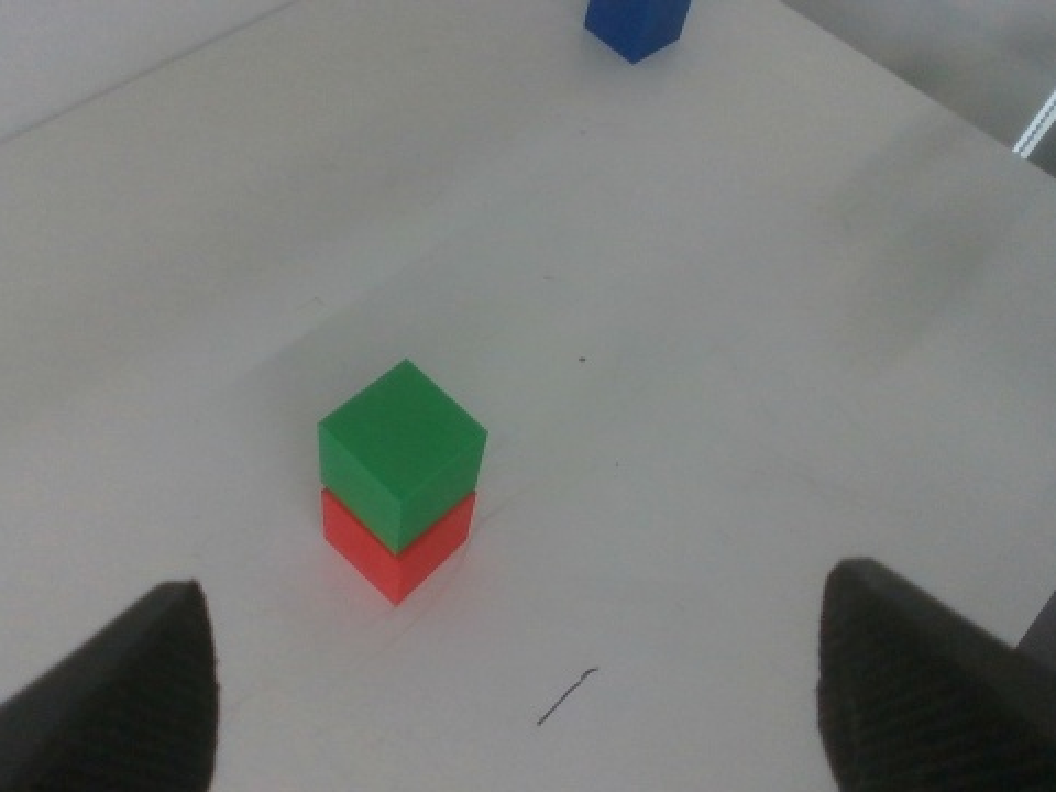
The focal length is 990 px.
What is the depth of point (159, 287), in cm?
59.1
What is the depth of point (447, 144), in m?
0.67
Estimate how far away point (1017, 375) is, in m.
0.59
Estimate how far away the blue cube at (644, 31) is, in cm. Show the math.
Physical span: about 6.4 cm
Edge pixels: (592, 31), (680, 31)
Apparent span = 680 - 592 = 88 px
Distance from the camera = focal length * physical span / apparent span = 990 * 6.4 / 88 = 72.0 cm
